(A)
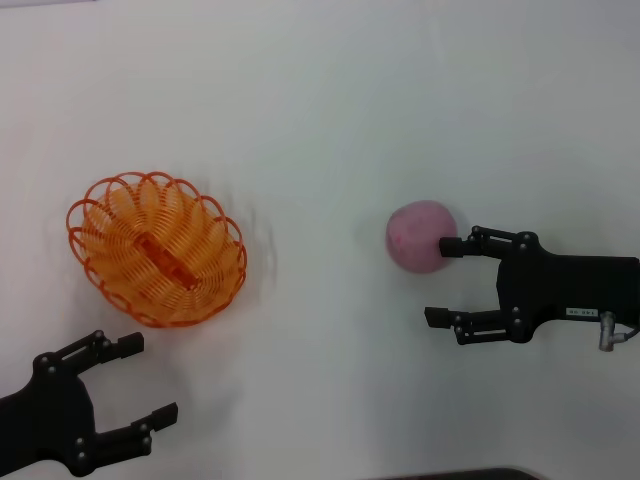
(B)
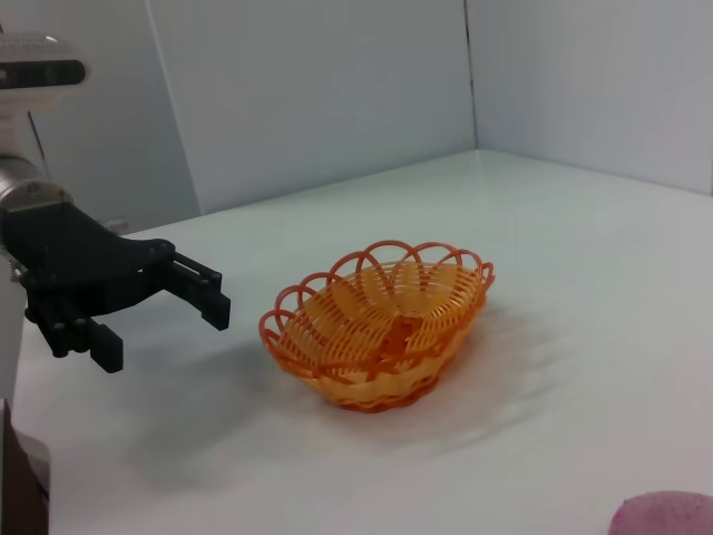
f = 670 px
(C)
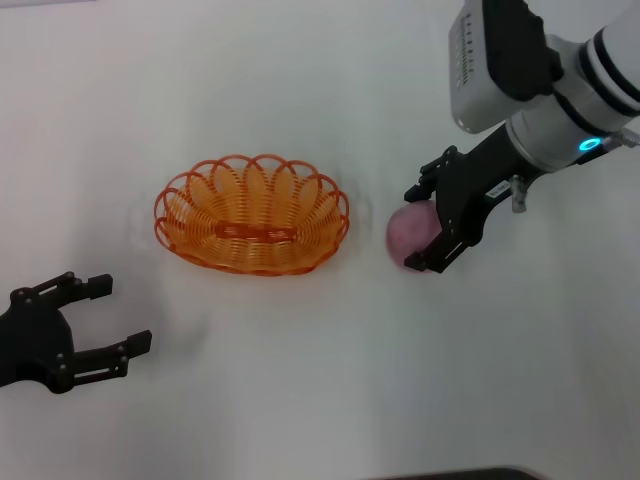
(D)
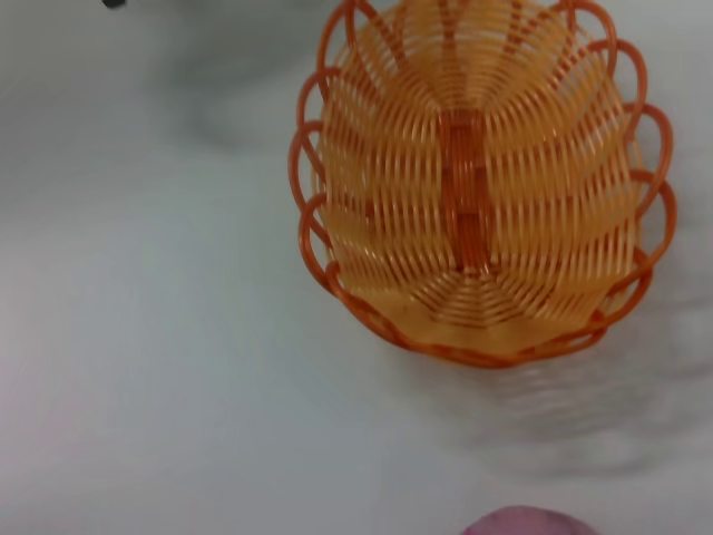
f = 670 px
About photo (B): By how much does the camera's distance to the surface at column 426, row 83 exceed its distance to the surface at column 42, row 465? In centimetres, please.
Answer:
approximately 52.5cm
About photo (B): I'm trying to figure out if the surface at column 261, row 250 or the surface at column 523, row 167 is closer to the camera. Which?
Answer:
the surface at column 261, row 250
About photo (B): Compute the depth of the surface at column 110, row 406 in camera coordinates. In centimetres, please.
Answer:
approximately 43.0cm
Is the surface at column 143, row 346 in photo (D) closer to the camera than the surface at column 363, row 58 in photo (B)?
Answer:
yes
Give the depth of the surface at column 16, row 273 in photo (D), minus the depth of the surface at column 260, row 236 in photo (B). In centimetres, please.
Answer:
-45.8cm
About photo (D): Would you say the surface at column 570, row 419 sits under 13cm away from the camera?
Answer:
no
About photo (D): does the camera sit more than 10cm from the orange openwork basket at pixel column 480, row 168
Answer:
yes
